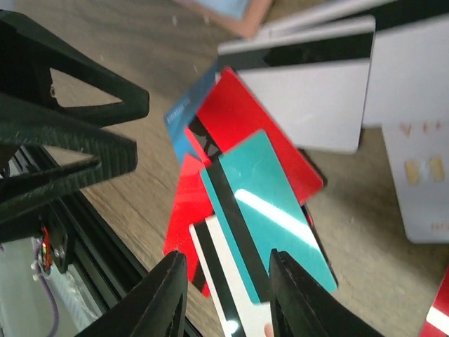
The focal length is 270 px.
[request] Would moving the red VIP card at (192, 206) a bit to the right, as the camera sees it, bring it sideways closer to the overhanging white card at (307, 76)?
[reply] Yes.
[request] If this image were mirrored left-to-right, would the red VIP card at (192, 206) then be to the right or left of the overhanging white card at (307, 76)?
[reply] Right.
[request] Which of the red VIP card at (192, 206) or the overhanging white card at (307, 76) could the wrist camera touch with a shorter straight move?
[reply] The overhanging white card.
